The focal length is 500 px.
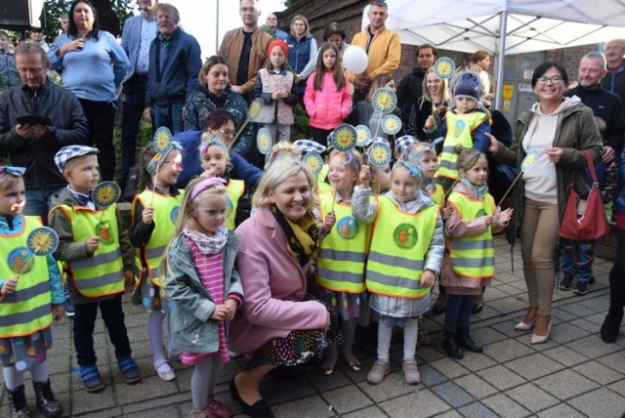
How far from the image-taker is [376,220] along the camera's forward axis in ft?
10.7

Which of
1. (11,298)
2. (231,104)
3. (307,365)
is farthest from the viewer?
(231,104)

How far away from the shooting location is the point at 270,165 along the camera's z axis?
3168mm

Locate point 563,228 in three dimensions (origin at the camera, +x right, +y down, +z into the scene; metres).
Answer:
(1.83, 0.14, 3.67)

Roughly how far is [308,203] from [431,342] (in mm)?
1629

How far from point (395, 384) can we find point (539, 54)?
39.7 ft

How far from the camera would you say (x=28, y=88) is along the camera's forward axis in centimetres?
369

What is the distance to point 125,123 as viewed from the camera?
5934 millimetres

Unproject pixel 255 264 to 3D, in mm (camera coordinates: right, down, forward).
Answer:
(-315, 304, 2777)

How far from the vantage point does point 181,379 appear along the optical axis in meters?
3.20

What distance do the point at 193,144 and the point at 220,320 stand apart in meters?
1.63

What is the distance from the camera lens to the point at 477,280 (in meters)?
3.49

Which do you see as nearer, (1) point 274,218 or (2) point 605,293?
(1) point 274,218

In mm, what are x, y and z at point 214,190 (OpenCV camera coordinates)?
(-507, -93, 2604)

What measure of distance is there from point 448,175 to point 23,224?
298cm

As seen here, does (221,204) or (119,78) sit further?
(119,78)

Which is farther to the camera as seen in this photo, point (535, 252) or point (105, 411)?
point (535, 252)

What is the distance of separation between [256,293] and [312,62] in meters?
4.32

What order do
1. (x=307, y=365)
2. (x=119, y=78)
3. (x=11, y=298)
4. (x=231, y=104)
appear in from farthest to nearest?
(x=119, y=78)
(x=231, y=104)
(x=307, y=365)
(x=11, y=298)

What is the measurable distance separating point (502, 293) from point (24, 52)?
14.6ft

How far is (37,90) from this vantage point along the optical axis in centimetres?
370

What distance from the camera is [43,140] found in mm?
3643

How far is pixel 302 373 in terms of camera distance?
3324mm
